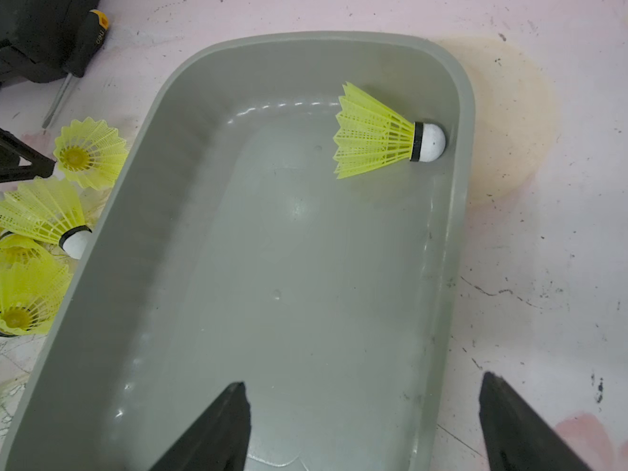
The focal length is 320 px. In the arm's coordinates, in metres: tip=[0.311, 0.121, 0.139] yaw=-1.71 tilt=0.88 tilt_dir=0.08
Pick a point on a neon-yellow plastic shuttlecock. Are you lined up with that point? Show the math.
Neon-yellow plastic shuttlecock: pixel (377, 138)
Going straight down, the gripper lands at: (411, 376)
Offset right in the picture ≈ -0.011 m
Offset up in the picture ≈ 0.142 m
Picture right, in the arm's axes = (cos(yaw), sin(yaw)) = (cos(-1.71), sin(-1.71)) = (-0.139, -0.990)
Picture up, in the arm's axes = (-sin(yaw), cos(yaw)) = (0.990, -0.139)
Move = offset right × picture right + offset up × picture up = -0.011 × (-0.139, -0.990) + 0.142 × (0.990, -0.139) = (0.142, -0.009) m
Target = tip + move = (0.311, 0.121) + (0.142, -0.009) = (0.453, 0.112) m
Distance to move = √(0.142² + (-0.009)²) = 0.142 m
Lined up (within 0.02 m)? 0.142 ≥ 0.02, so no
